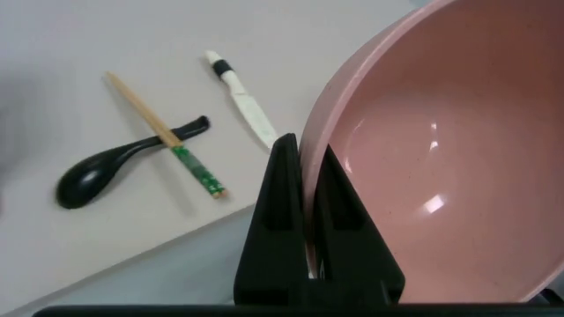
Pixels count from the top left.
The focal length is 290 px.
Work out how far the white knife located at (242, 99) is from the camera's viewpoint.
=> Approx. 38.1 cm.
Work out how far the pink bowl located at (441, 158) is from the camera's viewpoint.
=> Approx. 15.8 cm.
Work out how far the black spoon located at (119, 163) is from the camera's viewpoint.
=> Approx. 28.0 cm.
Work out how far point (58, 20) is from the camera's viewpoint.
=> Approx. 42.3 cm.
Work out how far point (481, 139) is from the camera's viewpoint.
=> Approx. 15.3 cm.
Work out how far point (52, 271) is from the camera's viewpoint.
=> Approx. 23.3 cm.
